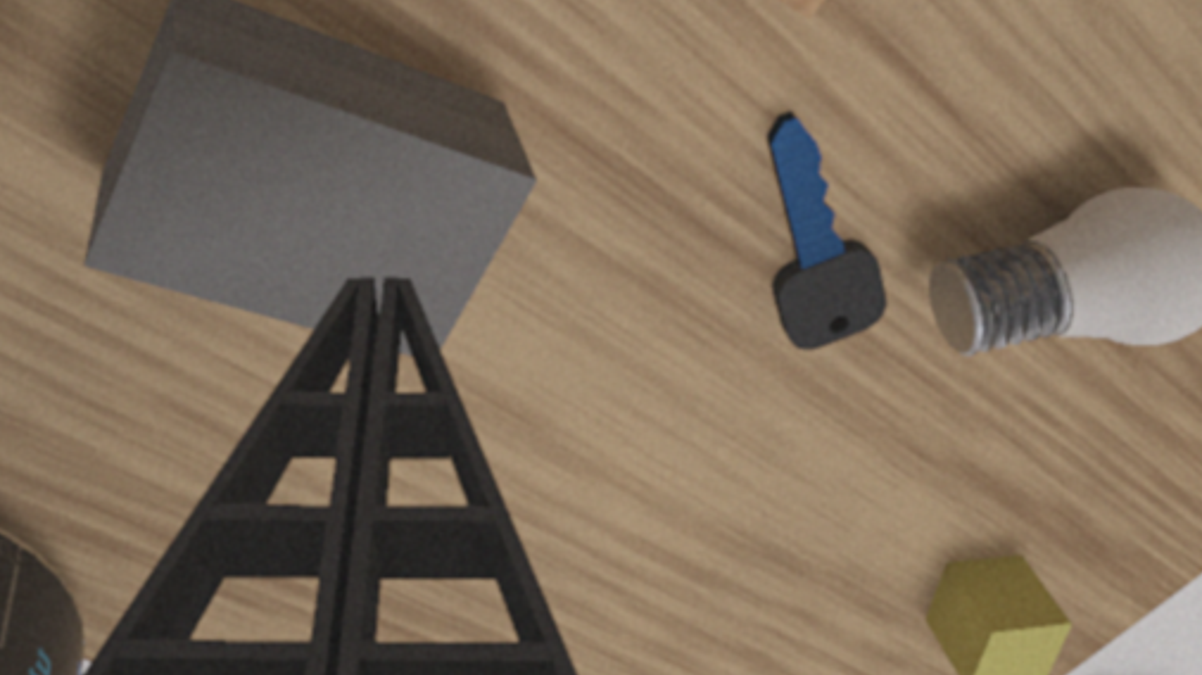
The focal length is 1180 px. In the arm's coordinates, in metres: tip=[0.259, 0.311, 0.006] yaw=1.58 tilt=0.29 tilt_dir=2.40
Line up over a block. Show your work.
Block: pixel (300, 169)
Where the gripper would land: (356, 159)
Offset right in the image ≈ -0.008 m
Offset up in the image ≈ 0.000 m
Image right, in the arm's axes = (cos(yaw), sin(yaw)) = (cos(1.58), sin(1.58)) = (-0.009, 1.000)
Image up, in the arm's axes = (-sin(yaw), cos(yaw)) = (-1.000, -0.009)
Move = offset right × image right + offset up × image up = -0.008 × (-0.009, 1.000) + 0.000 × (-1.000, -0.009) = (0.000, -0.008) m
Goal = tip + move = (0.259, 0.311) + (0.000, -0.008) = (0.259, 0.303) m
Distance to move = √(0.000² + (-0.008)²) = 0.008 m
Lined up already (within 0.02 m)? 0.008 < 0.02, so yes
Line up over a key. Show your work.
Key: pixel (823, 265)
Where the gripper would land: (356, 159)
Offset right in the image ≈ 0.080 m
Offset up in the image ≈ -0.041 m
Image right, in the arm's axes = (cos(yaw), sin(yaw)) = (cos(1.58), sin(1.58)) = (-0.009, 1.000)
Image up, in the arm's axes = (-sin(yaw), cos(yaw)) = (-1.000, -0.009)
Move = offset right × image right + offset up × image up = 0.080 × (-0.009, 1.000) + (-0.041) × (-1.000, -0.009) = (0.040, 0.080) m
Goal = tip + move = (0.259, 0.311) + (0.040, 0.080) = (0.299, 0.391) m
Distance to move = √(0.040² + 0.080²) = 0.089 m
Lined up already (within 0.02 m)? 0.089 ≥ 0.02, so no
